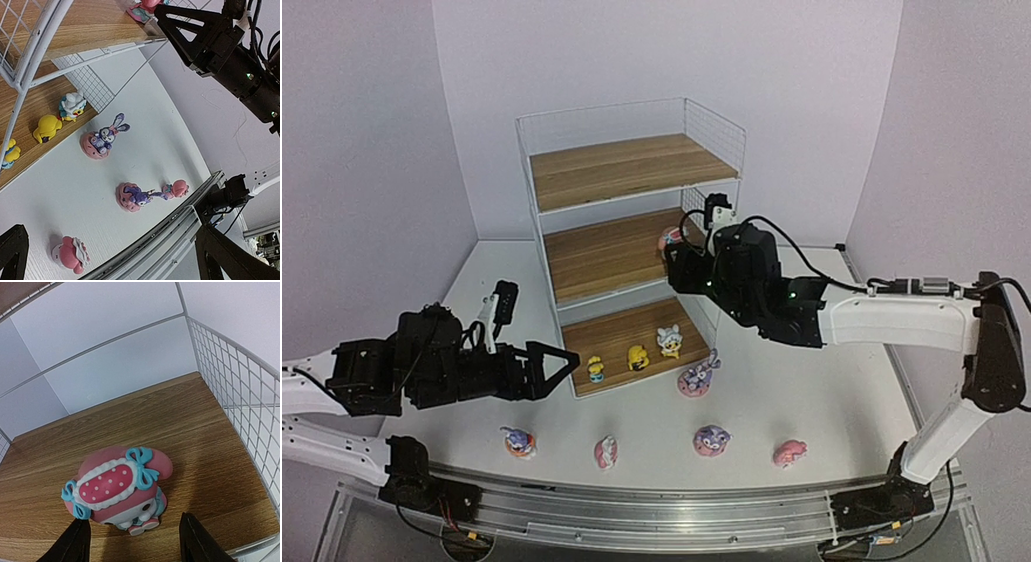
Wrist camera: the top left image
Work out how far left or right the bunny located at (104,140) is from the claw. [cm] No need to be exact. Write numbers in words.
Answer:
Left: two centimetres.
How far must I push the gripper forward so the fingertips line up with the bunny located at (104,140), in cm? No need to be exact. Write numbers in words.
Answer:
Thirty centimetres.
